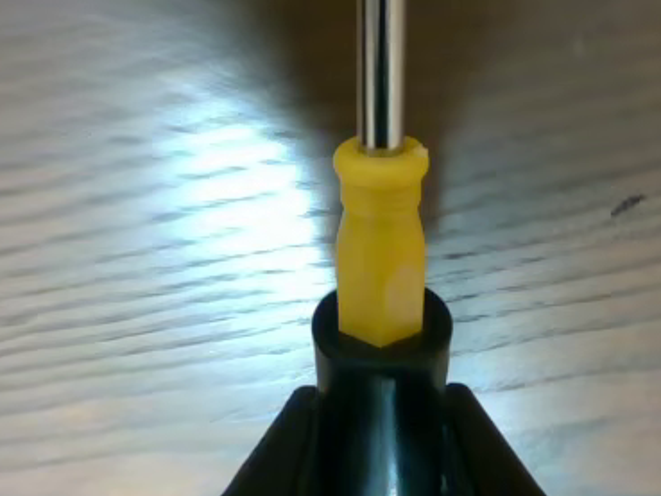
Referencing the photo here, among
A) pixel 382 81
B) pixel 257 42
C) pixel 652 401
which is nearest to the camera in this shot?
pixel 382 81

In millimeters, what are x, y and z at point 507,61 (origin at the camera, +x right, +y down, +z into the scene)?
(28, -29, 87)

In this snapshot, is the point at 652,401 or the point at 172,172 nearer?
the point at 172,172

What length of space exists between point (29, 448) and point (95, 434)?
19 millimetres

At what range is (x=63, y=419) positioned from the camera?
14.4cm

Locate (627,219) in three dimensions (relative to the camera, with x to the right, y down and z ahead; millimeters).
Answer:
(55, -5, 103)

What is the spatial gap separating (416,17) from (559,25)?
0.02 m

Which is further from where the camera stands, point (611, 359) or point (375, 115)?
point (611, 359)

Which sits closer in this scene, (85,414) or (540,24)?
(540,24)

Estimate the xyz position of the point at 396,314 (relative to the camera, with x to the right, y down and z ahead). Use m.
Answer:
(0.009, 0.009, 0.076)

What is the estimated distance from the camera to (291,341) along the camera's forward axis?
12.5 cm

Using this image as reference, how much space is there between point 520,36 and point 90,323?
100mm

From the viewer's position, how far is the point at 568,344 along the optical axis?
12.2 centimetres

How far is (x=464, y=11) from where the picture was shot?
3.27 inches

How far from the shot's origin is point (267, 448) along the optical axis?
2.86 inches

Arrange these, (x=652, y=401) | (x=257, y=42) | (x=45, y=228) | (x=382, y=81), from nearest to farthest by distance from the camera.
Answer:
1. (x=382, y=81)
2. (x=257, y=42)
3. (x=45, y=228)
4. (x=652, y=401)

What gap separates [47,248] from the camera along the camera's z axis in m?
0.11

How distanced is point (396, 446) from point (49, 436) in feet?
0.34

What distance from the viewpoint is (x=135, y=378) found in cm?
13.4

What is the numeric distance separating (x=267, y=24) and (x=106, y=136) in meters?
0.03

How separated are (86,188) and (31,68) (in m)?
0.02

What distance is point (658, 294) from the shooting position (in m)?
0.11

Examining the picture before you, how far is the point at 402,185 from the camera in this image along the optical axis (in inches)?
2.76
